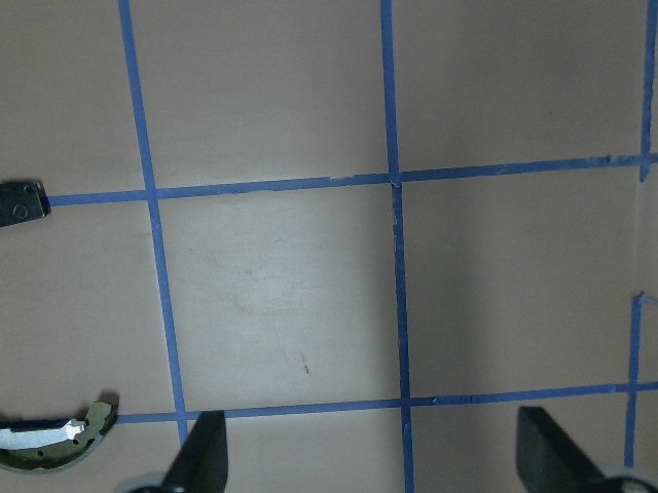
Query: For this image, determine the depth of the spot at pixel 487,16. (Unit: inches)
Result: 17.2 in
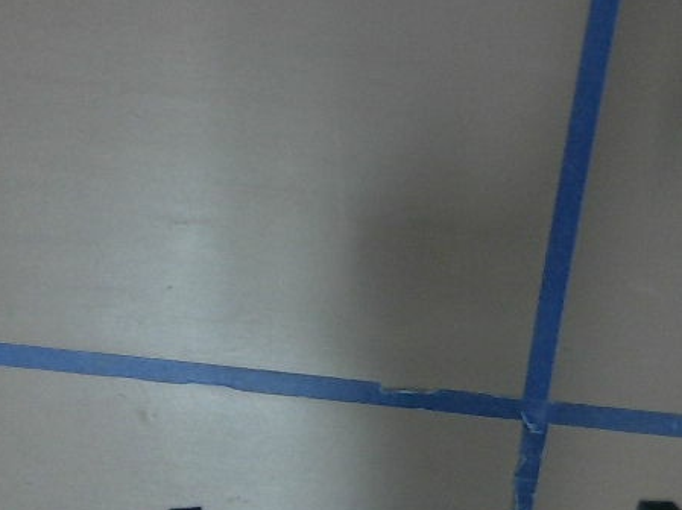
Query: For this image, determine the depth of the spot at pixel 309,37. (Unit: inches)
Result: 10.1 in
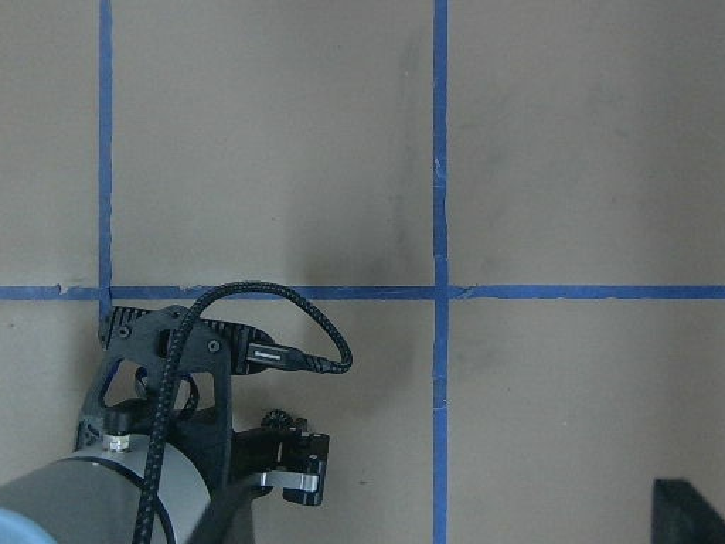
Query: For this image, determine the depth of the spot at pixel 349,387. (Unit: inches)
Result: 19.1 in
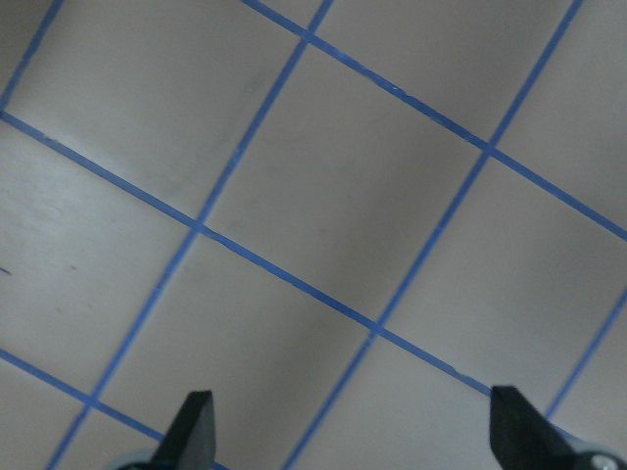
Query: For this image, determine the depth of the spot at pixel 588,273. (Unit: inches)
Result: 20.8 in
